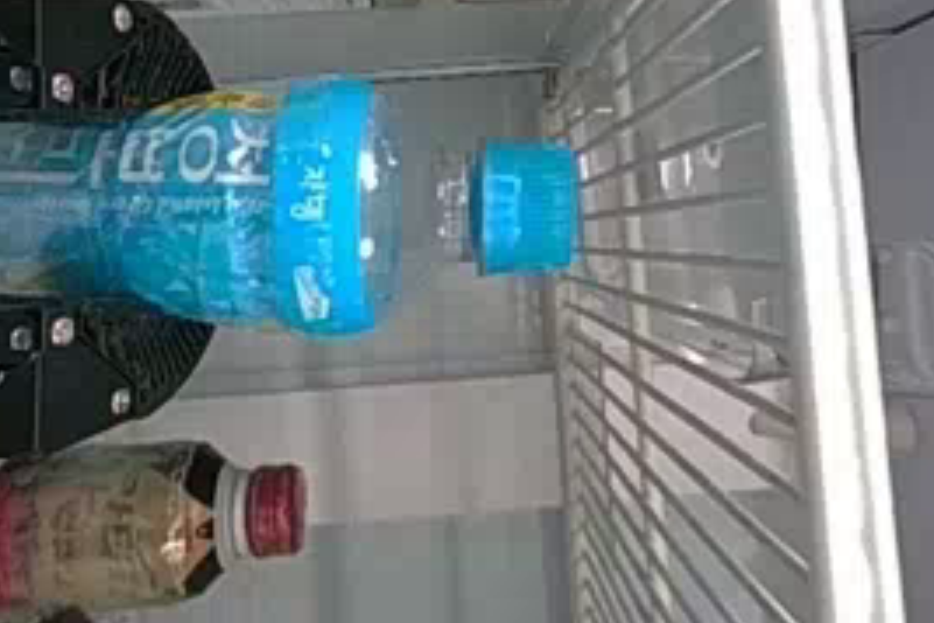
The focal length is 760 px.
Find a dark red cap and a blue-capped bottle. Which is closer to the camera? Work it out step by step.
Dark red cap: pixel (278, 481), depth ~ 32.7 cm
Blue-capped bottle: pixel (215, 208), depth ~ 14.2 cm
Depths: 14.2 < 32.7
Answer: blue-capped bottle
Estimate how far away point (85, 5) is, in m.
0.133
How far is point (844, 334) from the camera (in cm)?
14.4
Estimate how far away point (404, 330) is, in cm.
48.9
